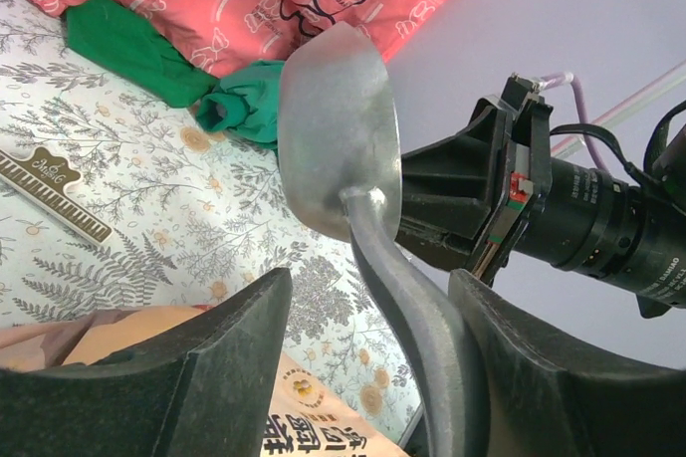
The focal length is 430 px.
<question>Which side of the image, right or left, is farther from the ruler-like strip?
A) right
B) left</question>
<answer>A</answer>
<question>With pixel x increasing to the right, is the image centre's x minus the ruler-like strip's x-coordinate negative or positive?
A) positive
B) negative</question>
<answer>A</answer>
